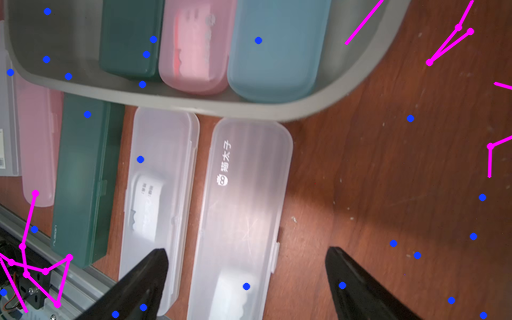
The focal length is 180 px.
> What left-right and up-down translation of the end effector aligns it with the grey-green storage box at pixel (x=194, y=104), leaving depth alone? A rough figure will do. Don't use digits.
left: thirty-seven millimetres and up: sixty-five millimetres
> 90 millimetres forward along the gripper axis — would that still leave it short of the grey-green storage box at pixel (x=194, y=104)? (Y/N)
N
